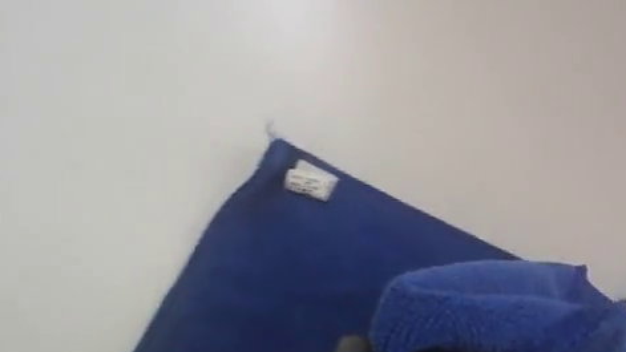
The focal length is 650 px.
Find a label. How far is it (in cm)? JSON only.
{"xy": [310, 182], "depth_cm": 39.0}
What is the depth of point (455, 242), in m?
0.380
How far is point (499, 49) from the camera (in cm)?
43.7
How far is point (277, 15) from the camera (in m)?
0.442
